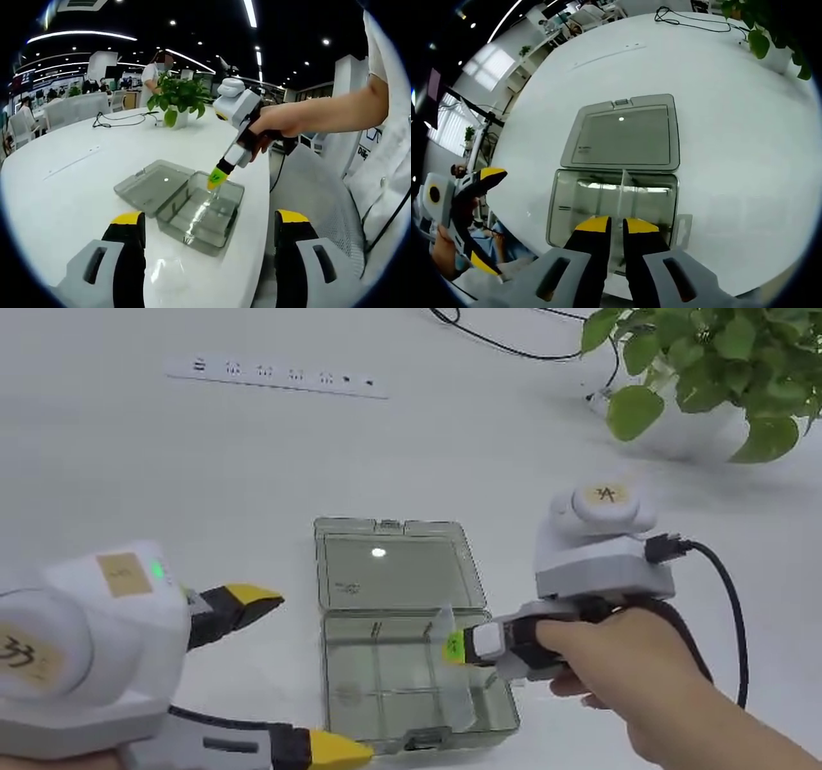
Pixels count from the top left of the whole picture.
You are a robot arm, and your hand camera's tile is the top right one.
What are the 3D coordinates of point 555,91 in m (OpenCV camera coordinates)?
(-0.204, -0.217, 0.378)

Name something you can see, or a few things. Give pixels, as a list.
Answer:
- clear divider [622,187]

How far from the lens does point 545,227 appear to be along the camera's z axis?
0.21 m

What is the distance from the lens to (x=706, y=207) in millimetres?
133

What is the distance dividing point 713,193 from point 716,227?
4.5 centimetres

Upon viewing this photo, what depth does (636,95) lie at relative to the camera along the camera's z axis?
23.4 cm

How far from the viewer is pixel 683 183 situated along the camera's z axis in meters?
0.16

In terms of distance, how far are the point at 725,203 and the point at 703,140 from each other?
0.300 ft

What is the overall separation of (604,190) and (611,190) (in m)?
0.01

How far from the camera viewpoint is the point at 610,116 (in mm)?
210

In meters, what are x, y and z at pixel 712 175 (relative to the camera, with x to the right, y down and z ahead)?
(0.123, 0.024, 0.143)

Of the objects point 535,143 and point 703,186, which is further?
point 535,143

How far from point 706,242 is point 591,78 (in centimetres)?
41.7

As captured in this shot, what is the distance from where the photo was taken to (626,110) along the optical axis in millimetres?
204

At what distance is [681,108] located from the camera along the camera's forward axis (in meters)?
0.19

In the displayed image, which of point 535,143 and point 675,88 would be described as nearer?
point 675,88

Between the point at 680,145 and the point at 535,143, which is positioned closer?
the point at 680,145

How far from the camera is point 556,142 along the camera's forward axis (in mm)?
277
